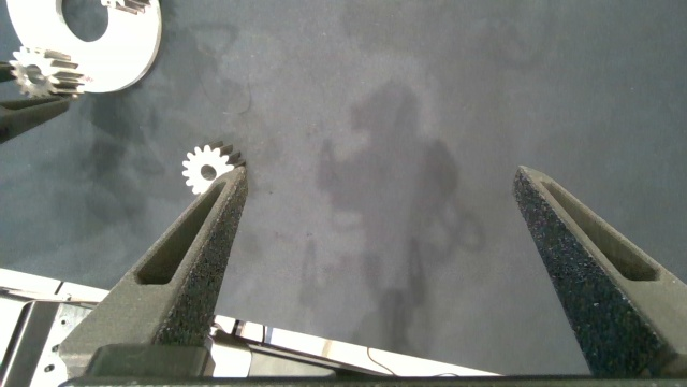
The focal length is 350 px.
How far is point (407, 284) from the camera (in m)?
0.367
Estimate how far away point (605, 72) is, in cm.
29.5
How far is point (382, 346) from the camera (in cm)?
39.1
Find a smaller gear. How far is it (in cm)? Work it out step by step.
Pixel: (210, 161)
Edge pixels: (186, 179), (232, 146)
Apparent size = √((232 - 186)² + (179 - 146)²) = 57 px
Actual size ≈ 5.2 cm
Depth = focal length · actual size / apparent size = 350 · 5.2 / 57 = 31.9 cm
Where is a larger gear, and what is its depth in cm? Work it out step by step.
Pixel: (46, 74)
Edge pixels: (46, 49), (46, 96)
Apparent size = 96 - 49 = 47 px
Actual size ≈ 3.6 cm
Depth = focal length · actual size / apparent size = 350 · 3.6 / 47 = 26.8 cm
